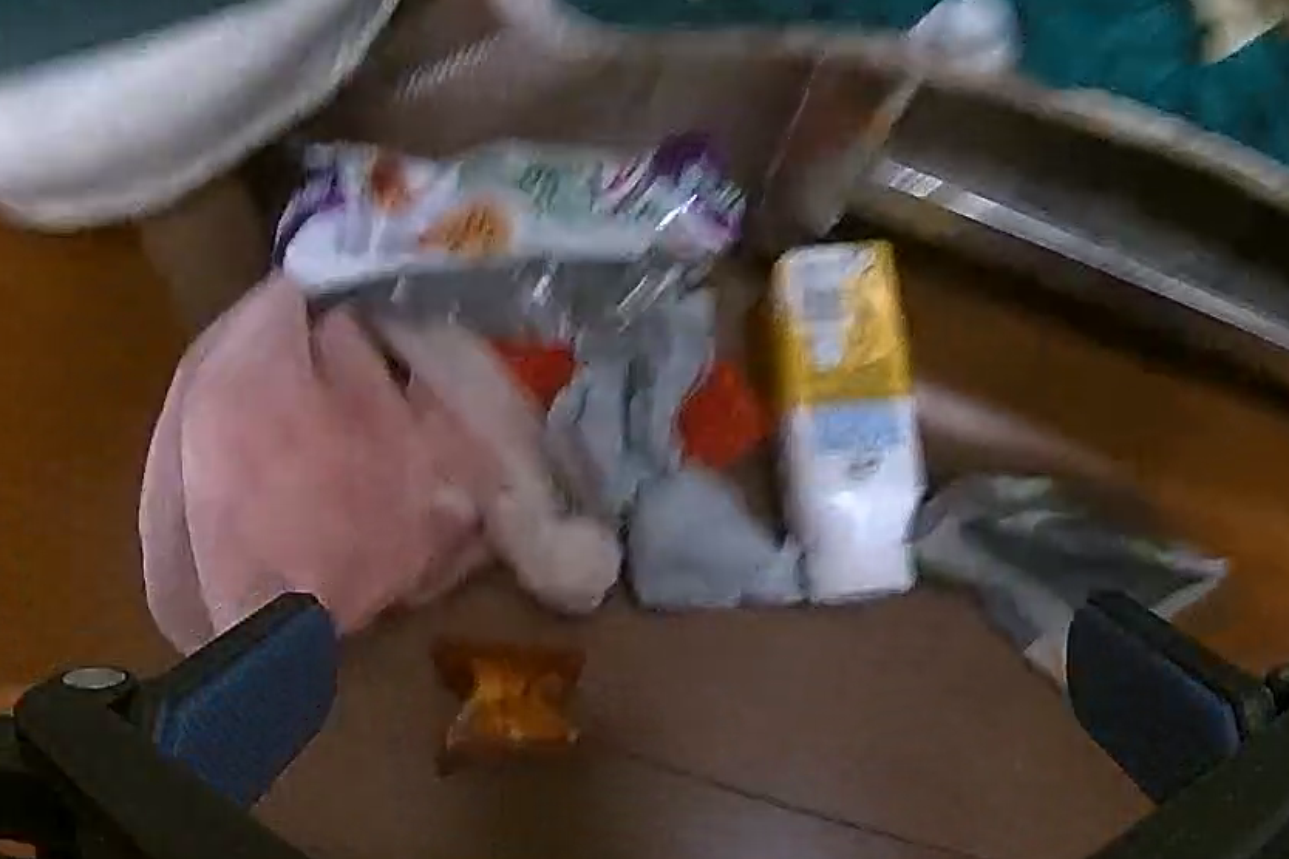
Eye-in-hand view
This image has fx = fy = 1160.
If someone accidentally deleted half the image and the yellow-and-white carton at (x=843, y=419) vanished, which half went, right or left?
right

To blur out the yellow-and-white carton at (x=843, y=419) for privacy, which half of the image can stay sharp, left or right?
left

